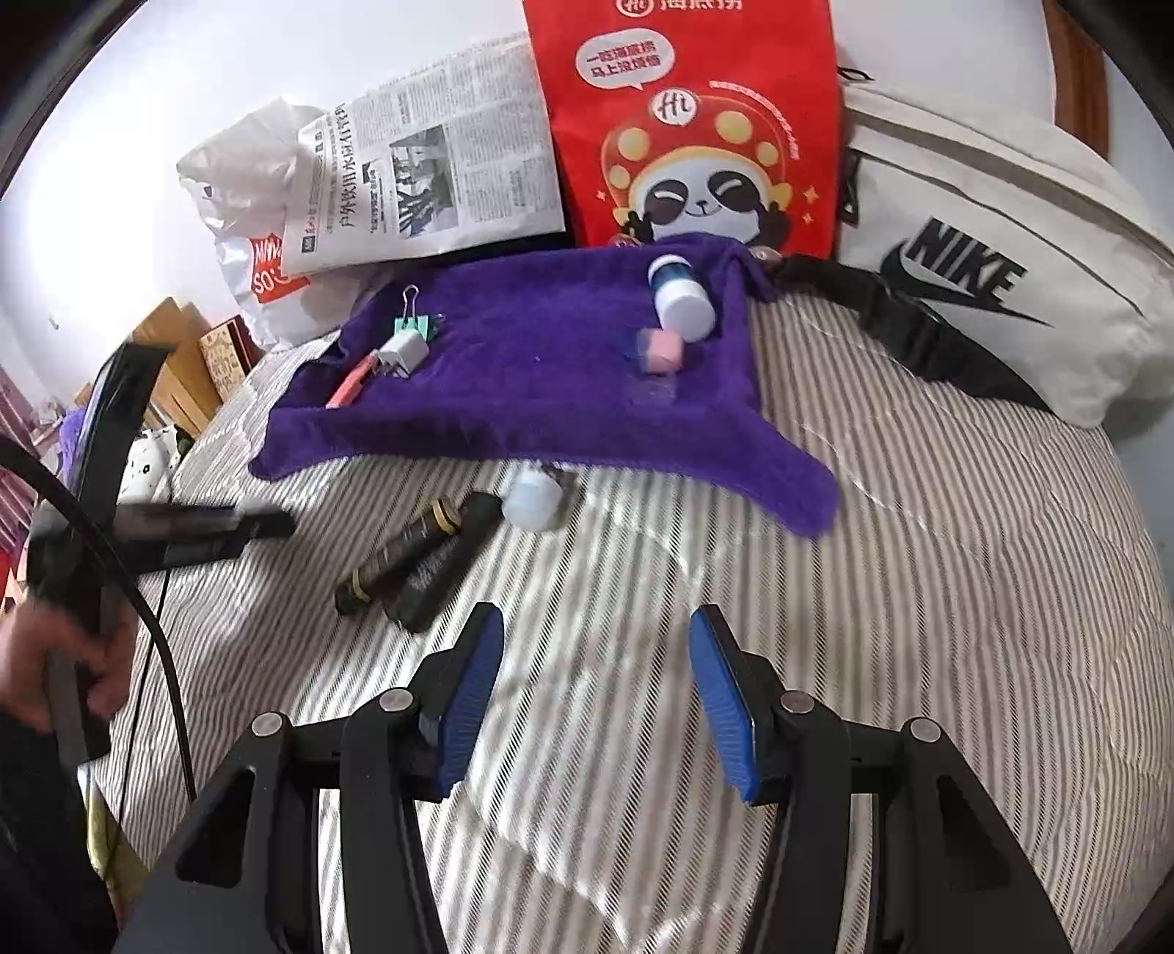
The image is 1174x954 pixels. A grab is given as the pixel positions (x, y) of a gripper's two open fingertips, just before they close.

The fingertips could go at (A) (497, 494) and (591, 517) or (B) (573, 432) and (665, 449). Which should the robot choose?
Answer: A

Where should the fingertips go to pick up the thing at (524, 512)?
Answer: [[492, 491], [595, 531]]

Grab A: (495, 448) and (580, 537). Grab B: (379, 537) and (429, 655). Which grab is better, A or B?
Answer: B

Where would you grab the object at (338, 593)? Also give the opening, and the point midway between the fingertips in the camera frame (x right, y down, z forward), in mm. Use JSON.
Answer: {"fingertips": [[373, 538], [440, 650]], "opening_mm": 83, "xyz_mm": [-94, 43, 201]}

